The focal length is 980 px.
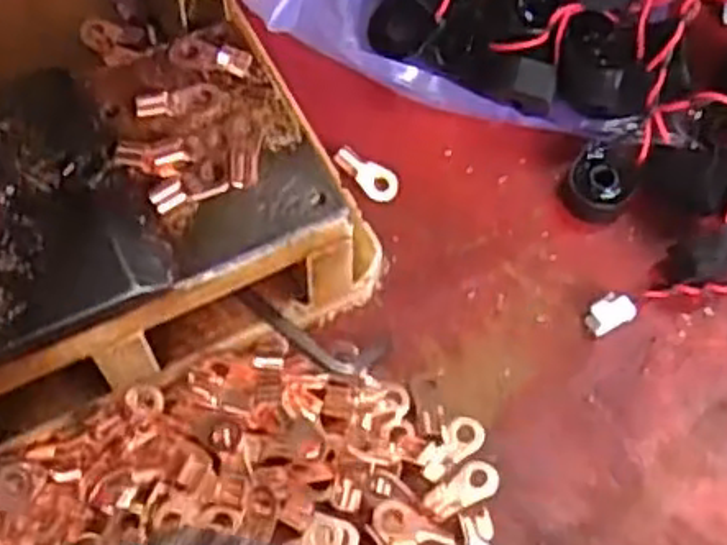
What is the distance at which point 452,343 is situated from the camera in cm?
33.6

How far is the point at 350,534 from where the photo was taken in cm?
30.6

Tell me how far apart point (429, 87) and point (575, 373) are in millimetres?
120

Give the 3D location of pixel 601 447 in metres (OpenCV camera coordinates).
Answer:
(0.077, 0.057, 0.321)

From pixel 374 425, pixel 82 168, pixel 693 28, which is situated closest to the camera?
pixel 82 168

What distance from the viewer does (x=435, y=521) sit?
301 mm

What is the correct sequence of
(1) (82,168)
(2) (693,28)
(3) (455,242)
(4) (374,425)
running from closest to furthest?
(1) (82,168) → (4) (374,425) → (3) (455,242) → (2) (693,28)

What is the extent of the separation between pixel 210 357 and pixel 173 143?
0.072 metres

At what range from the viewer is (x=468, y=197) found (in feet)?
1.190

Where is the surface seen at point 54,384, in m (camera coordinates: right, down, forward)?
(-0.097, 0.035, 0.307)

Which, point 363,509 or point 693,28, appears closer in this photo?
point 363,509

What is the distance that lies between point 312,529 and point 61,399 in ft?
0.291

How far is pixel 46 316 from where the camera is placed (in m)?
0.259

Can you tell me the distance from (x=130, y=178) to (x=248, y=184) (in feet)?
0.115

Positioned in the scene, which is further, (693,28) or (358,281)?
(693,28)

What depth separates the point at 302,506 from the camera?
309 millimetres

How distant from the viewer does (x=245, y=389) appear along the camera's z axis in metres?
0.319

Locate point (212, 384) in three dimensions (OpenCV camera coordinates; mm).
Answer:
(-49, 37, 319)

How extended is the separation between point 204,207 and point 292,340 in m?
0.060

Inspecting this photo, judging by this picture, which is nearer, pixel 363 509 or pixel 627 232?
pixel 363 509

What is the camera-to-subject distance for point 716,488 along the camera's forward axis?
12.43 inches

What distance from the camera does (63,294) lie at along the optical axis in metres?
0.262

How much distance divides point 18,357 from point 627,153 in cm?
21.8
